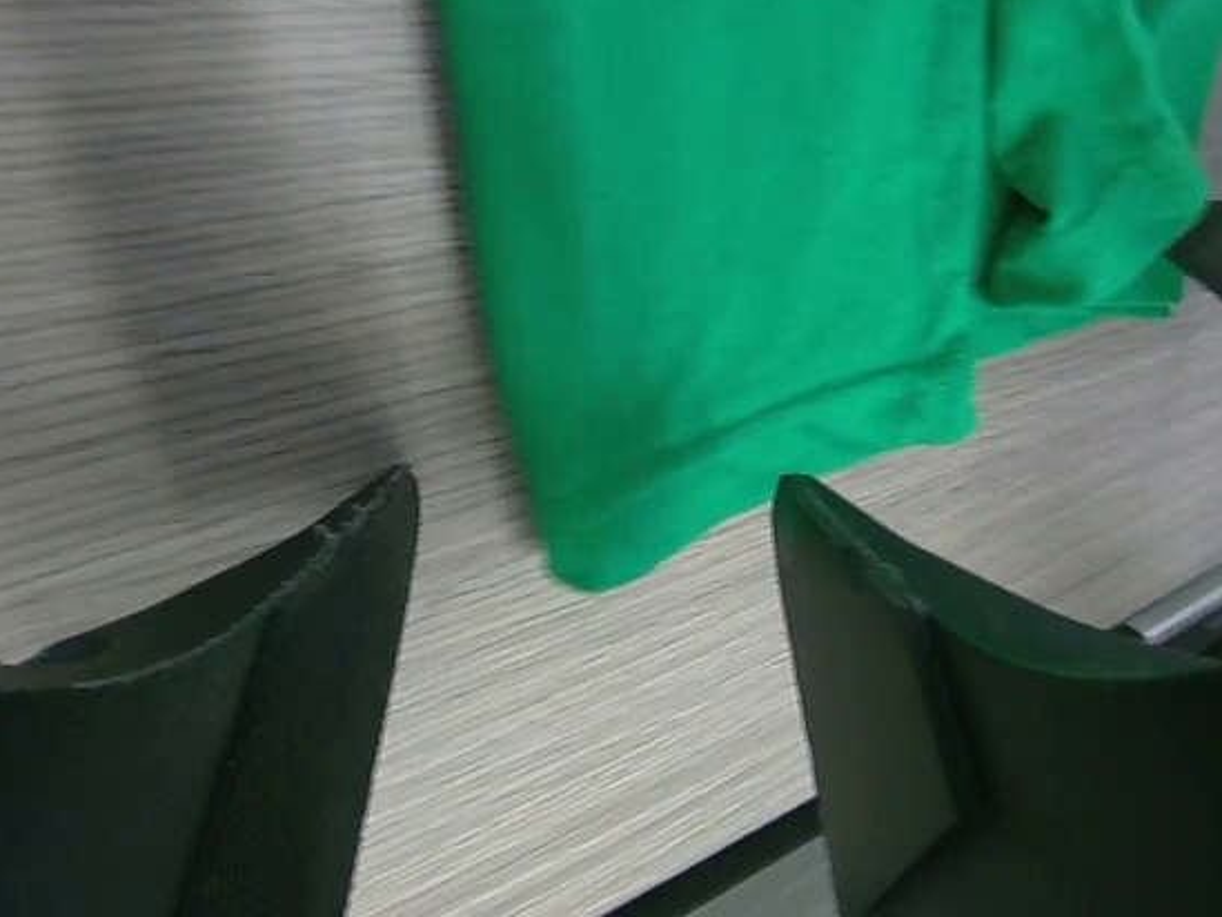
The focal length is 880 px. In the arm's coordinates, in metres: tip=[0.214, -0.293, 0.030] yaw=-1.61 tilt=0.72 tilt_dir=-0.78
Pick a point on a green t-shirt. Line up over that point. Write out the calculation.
Green t-shirt: at (775, 92)
Going straight down, the gripper lands at: (573, 472)
Offset right in the picture ≈ 0.044 m
Offset up in the picture ≈ 0.064 m
Picture right, in the arm's axes = (cos(yaw), sin(yaw)) = (cos(-1.61), sin(-1.61)) = (-0.039, -0.999)
Picture up, in the arm's axes = (-sin(yaw), cos(yaw)) = (0.999, -0.039)
Move = offset right * picture right + offset up * picture up = 0.044 * (-0.039, -0.999) + 0.064 * (0.999, -0.039) = (0.062, -0.046) m
Goal = tip + move = (0.214, -0.293) + (0.062, -0.046) = (0.276, -0.339) m
Length of the move = sqrt(0.062^2 + (-0.046)^2) = 0.077 m
Already lined up (within 0.02 m)? 0.077 >= 0.02, so no
